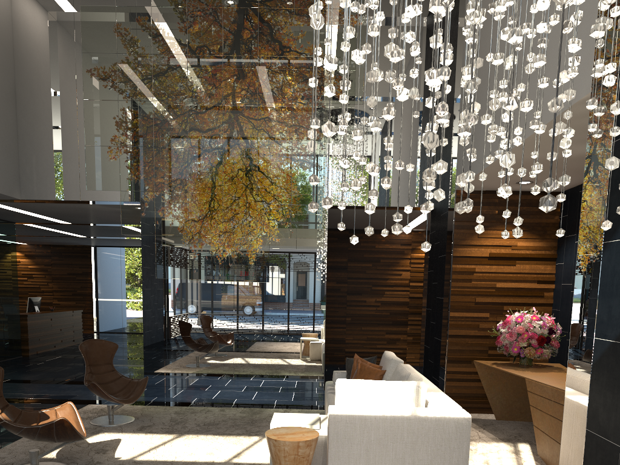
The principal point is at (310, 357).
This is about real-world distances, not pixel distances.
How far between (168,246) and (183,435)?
2789 millimetres

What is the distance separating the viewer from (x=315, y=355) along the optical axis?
8061 millimetres

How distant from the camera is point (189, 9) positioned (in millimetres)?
6585

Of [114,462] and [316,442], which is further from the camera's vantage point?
[114,462]

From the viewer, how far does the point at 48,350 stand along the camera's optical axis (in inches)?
481

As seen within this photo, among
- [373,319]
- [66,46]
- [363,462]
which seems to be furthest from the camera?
[373,319]

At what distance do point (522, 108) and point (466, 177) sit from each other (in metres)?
0.56

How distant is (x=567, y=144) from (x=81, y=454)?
4.49m

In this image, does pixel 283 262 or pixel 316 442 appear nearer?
pixel 316 442

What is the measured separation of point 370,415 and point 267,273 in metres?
4.60

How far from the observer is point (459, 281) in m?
6.53

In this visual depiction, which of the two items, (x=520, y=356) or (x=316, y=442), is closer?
(x=316, y=442)

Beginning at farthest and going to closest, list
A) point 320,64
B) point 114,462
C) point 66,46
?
point 66,46, point 114,462, point 320,64

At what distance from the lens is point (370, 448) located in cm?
379

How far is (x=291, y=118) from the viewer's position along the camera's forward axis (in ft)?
22.1

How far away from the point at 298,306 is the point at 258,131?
2503 mm

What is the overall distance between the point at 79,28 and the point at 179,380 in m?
5.28

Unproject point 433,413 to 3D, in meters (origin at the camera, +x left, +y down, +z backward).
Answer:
(-0.89, 0.40, -3.78)

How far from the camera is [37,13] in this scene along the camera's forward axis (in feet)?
24.6

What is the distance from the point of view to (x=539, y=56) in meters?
1.74

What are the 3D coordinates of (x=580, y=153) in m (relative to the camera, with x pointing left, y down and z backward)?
(-2.40, -1.81, -4.63)

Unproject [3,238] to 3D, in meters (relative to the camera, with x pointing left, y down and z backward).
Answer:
(6.09, -2.38, -10.39)

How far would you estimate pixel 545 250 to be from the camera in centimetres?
647
